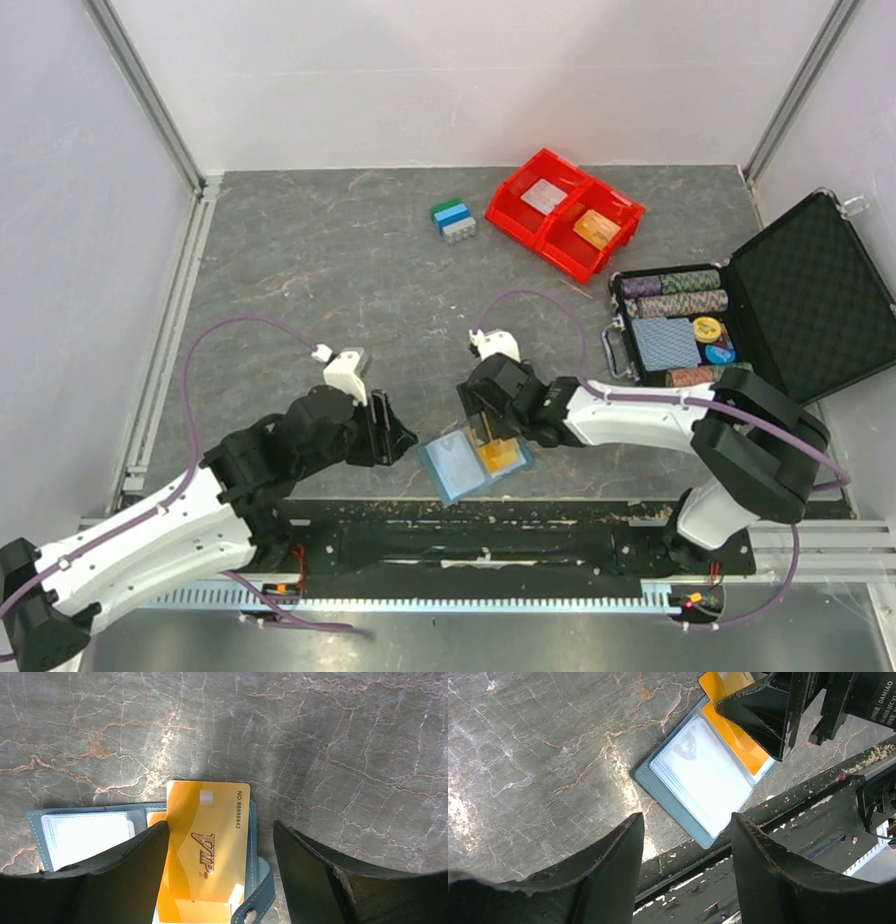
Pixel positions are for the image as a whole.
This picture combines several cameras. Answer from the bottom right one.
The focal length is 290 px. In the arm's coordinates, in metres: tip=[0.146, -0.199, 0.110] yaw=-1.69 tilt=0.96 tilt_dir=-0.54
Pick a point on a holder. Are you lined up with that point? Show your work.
Holder: pixel (646, 776)
Spot straight below the gripper: (625, 803)
Error right in the image ≈ 0.017 m
Error up in the image ≈ 0.021 m
Image right, in the arm's axes = (cos(yaw), sin(yaw)) = (cos(-1.69), sin(-1.69)) = (-0.119, -0.993)
Image up, in the arm's axes = (-sin(yaw), cos(yaw)) = (0.993, -0.119)
Move = error right * image right + error up * image up = 0.017 * (-0.119, -0.993) + 0.021 * (0.993, -0.119) = (0.019, -0.019) m
New position = tip + move = (0.146, -0.199) + (0.019, -0.019) = (0.165, -0.218) m
Length of the move = sqrt(0.019^2 + (-0.019)^2) = 0.027 m
Lined up (within 0.02 m)? 0.027 >= 0.02, so no
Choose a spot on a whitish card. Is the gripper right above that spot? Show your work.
Whitish card: pixel (704, 773)
Spot straight below the gripper: (625, 803)
Error right in the image ≈ 0.071 m
Error up in the image ≈ 0.024 m
Image right, in the arm's axes = (cos(yaw), sin(yaw)) = (cos(-1.69), sin(-1.69)) = (-0.119, -0.993)
Image up, in the arm's axes = (-sin(yaw), cos(yaw)) = (0.993, -0.119)
Move = error right * image right + error up * image up = 0.071 * (-0.119, -0.993) + 0.024 * (0.993, -0.119) = (0.015, -0.073) m
New position = tip + move = (0.146, -0.199) + (0.015, -0.073) = (0.161, -0.272) m
Length of the move = sqrt(0.015^2 + (-0.073)^2) = 0.075 m
Lined up (within 0.02 m)? 0.075 >= 0.02, so no
